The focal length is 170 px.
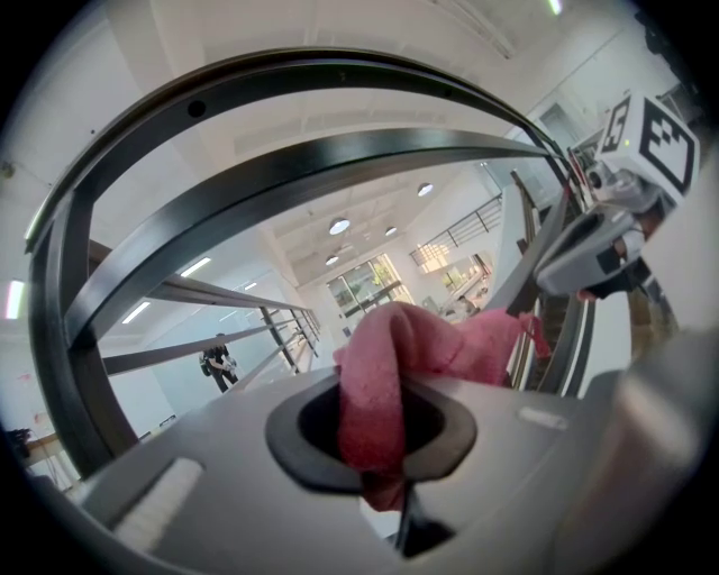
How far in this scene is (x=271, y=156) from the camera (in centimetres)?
8.5

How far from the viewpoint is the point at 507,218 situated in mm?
2604

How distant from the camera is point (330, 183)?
111 millimetres

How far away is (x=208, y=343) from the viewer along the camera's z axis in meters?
0.420

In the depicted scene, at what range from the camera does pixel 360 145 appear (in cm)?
10.4

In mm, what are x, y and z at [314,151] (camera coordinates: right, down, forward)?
(-32, -86, 94)

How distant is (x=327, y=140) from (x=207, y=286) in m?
0.712

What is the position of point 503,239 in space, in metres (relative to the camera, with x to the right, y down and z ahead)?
(2.520, -0.738, 2.451)

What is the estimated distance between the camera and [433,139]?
0.132 meters

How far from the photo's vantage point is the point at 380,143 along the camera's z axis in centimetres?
11.0

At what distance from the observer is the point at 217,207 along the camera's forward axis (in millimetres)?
73

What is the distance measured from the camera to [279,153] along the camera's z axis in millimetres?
87

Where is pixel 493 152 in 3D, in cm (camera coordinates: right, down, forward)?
(21.7, -21.3, 19.5)
